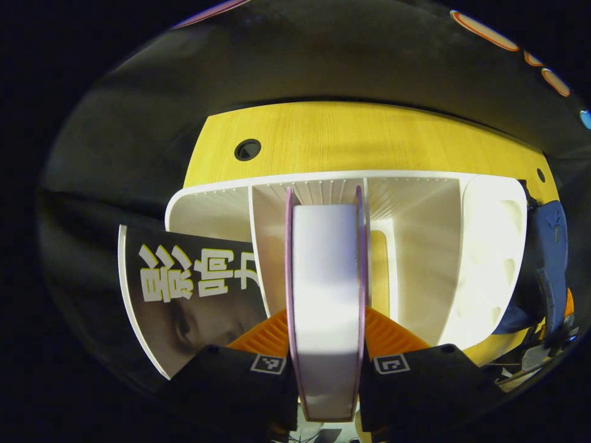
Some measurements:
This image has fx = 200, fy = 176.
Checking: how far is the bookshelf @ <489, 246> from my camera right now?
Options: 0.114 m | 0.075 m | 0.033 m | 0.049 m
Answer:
0.114 m
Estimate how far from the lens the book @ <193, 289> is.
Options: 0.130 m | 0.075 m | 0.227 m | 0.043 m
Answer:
0.130 m
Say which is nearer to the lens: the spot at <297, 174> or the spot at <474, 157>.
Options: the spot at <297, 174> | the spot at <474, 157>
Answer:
the spot at <297, 174>
